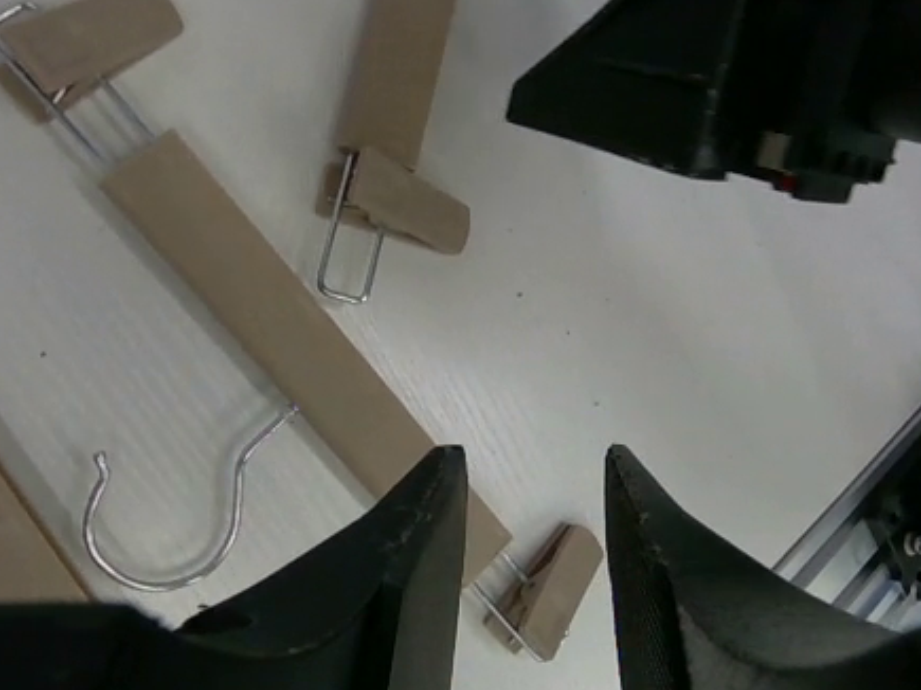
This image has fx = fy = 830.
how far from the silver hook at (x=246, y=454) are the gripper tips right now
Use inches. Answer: 6.4 inches
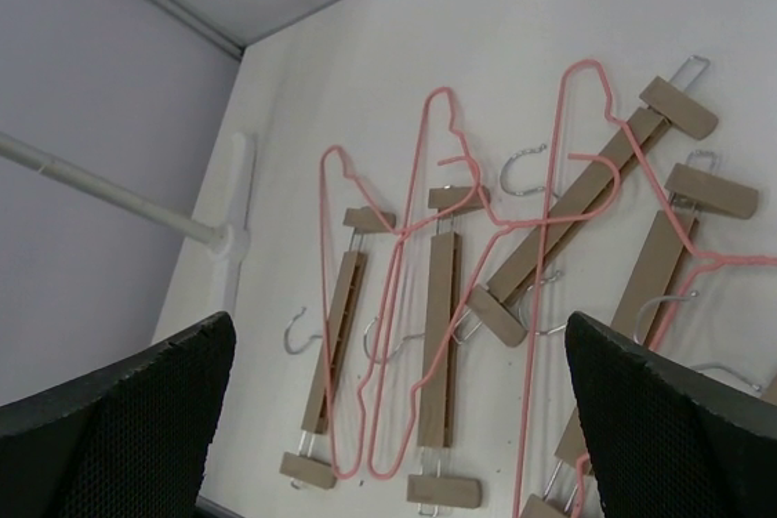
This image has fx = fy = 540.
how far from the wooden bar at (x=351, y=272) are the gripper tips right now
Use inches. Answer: 16.5 inches
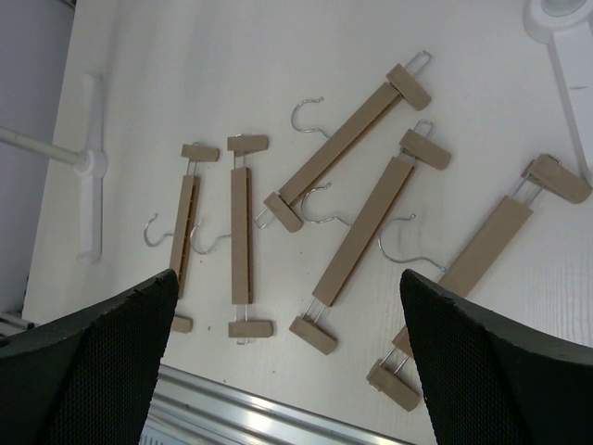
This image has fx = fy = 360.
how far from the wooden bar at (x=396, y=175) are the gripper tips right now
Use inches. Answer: 11.4 inches
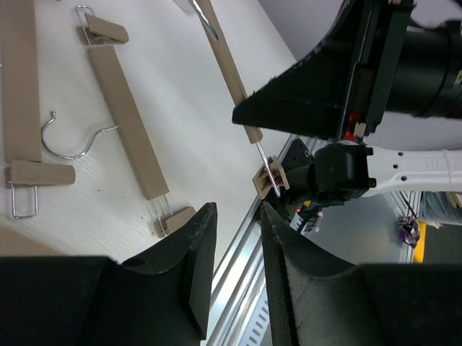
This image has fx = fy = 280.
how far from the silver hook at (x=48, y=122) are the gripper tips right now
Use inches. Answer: 9.7 inches
